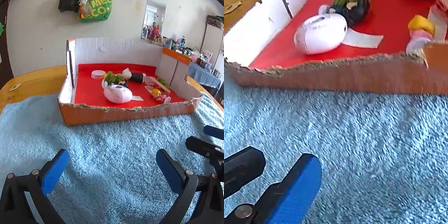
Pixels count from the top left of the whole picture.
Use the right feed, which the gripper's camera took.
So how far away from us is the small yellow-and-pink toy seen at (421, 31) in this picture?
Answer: About 169 millimeters
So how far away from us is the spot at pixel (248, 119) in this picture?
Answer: About 221 millimeters
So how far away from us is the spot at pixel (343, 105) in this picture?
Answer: About 186 millimeters
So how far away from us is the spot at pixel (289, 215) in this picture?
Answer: About 90 millimeters
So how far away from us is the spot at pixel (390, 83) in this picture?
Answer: About 159 millimeters
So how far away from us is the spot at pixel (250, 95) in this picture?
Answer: About 242 millimeters
